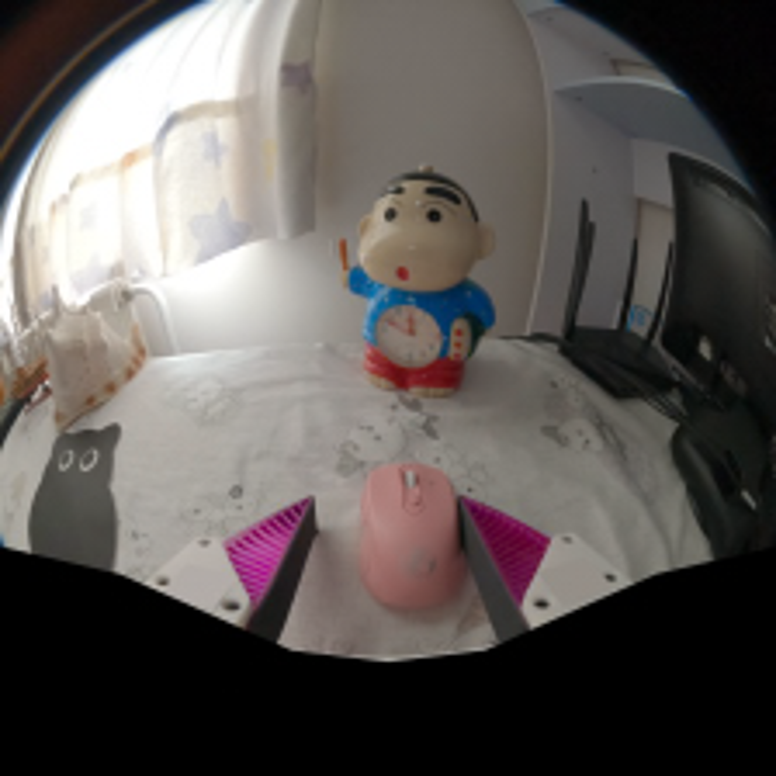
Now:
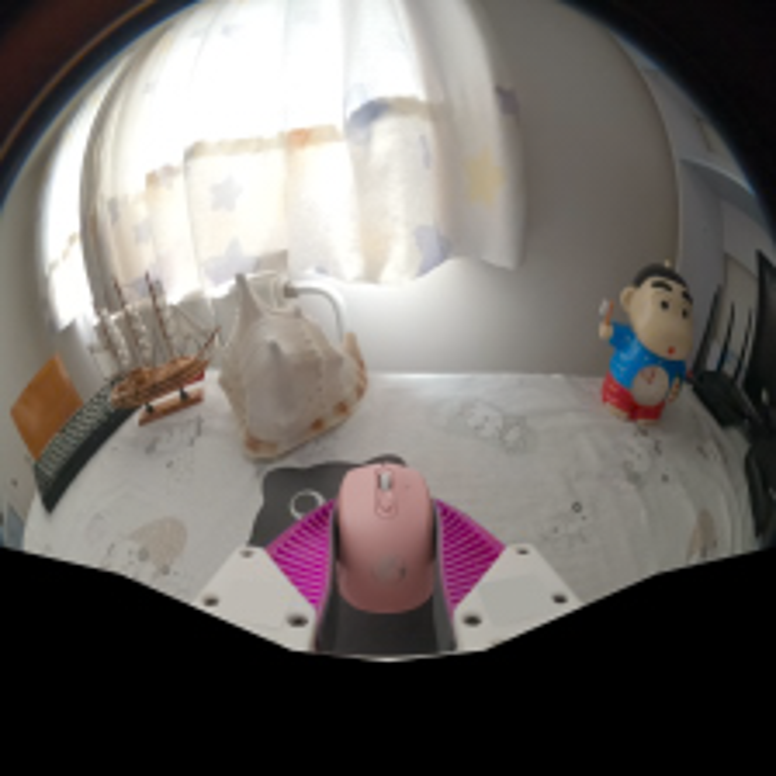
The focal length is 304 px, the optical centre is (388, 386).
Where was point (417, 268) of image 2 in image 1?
[195, 255]
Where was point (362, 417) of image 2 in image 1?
[121, 394]
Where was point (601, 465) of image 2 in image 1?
[302, 444]
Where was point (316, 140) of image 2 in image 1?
[139, 158]
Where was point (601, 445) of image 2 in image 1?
[319, 419]
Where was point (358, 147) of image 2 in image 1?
[157, 159]
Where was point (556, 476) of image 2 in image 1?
[232, 452]
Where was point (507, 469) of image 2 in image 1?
[188, 440]
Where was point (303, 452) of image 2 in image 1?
[78, 422]
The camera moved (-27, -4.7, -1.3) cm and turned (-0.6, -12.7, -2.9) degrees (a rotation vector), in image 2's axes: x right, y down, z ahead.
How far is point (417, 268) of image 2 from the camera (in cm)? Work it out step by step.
Match in image 1: (195, 255)
Lens distortion: too large to triangulate
Depth ≈ 47.7 cm
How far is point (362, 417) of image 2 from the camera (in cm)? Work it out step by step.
Match in image 1: (121, 394)
Lens distortion: too large to triangulate
Depth ≈ 38.7 cm
